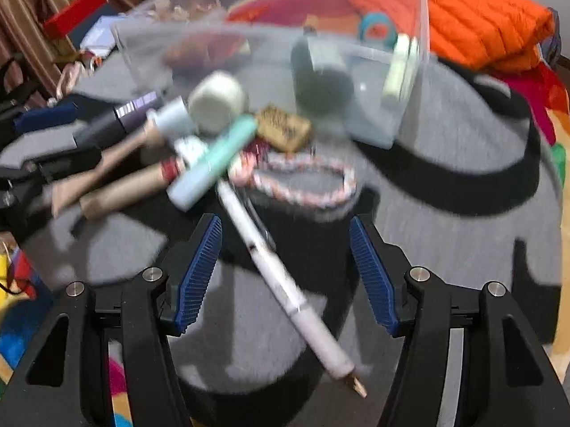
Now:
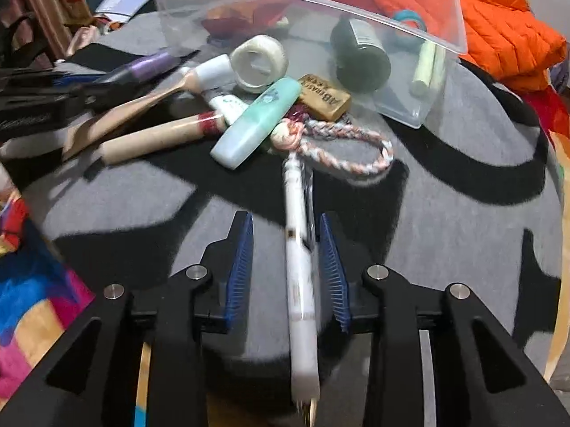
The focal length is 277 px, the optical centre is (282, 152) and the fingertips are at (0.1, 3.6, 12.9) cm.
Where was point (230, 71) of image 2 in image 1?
[188, 117]
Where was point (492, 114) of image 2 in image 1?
[474, 115]
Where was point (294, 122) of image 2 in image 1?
[248, 159]
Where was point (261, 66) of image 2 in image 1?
[218, 107]
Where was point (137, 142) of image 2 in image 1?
[110, 195]
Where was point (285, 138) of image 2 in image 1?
[239, 176]
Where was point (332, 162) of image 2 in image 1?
[286, 198]
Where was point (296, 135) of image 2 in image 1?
[249, 172]
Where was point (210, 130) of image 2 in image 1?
[173, 176]
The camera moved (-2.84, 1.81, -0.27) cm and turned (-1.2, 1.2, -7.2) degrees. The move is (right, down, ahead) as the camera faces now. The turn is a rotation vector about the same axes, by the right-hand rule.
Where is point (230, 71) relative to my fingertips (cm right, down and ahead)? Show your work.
Match in image 1: (188, 117)
Lens distortion: small
Without the rotation = (188, 117) rotated by (1.2, -1.2, 7.2) degrees = (187, 99)
Shift in x = 187 - 230 = -43 px
Pixels from centre = 187 - 282 = -95 px
Depth = (focal length · move right - pixels from centre · move ahead) / shift = (277 · (-2.84) - (-95) · (-0.27)) / (-43) = (-786.68 - 25.65) / (-43) = -812.33 / (-43) = 18.9 cm
Right of the camera ≈ -3.7 cm
Down from the camera ≈ -5.8 cm
Offset = (right, down, depth) - fingertips = (-3.7, -5.8, 18.9) - (0.1, 3.6, 12.9) = (-3.8, -9.4, 6.0) cm
Between the fingers? no
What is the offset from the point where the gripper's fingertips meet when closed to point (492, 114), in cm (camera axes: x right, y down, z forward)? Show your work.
Match in image 1: (474, 115)
Lens distortion: too large to triangulate
Estimated depth ≈ 18.9 cm
Right of the camera ≈ 18.3 cm
Down from the camera ≈ -3.4 cm
Offset = (right, down, depth) - fingertips = (18.3, -3.4, 18.9) - (0.1, 3.6, 12.9) = (18.2, -7.0, 6.0) cm
Between the fingers? no
